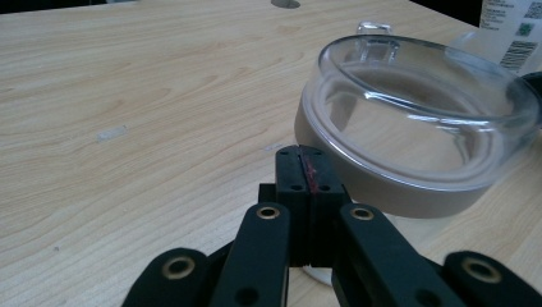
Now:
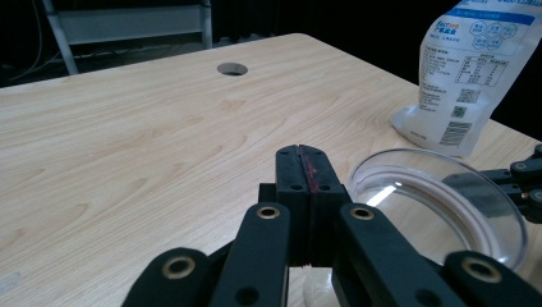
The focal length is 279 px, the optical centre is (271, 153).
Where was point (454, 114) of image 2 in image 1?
[519, 32]
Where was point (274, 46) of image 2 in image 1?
out of view
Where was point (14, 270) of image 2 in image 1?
[121, 124]
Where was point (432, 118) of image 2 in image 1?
[493, 38]
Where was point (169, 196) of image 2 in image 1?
[238, 89]
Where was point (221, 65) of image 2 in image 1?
[275, 0]
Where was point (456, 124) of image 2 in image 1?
[520, 44]
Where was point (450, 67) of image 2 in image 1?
out of view
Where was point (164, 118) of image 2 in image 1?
[226, 35]
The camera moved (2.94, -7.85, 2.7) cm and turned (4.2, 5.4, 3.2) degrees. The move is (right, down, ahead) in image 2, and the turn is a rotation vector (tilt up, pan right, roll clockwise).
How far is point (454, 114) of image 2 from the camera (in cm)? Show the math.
In image 1: (519, 32)
Lens distortion: small
Without the rotation = (519, 32) rotated by (-4.2, -5.4, -3.2) degrees = (464, 52)
Shift in y = 52 - 114 = -62 px
Pixels from centre = 52 - 153 = -101 px
Depth = (focal length × move down - pixels from centre × move ahead) / shift = (279 × (-7.85) - (-101) × 2.7) / (-62) = (-2190.15 - (-272.7)) / (-62) = -1917.45 / (-62) = 30.9 cm
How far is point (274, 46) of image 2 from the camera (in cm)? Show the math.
In image 1: out of view, so can't triangulate
Depth ≈ 54.0 cm
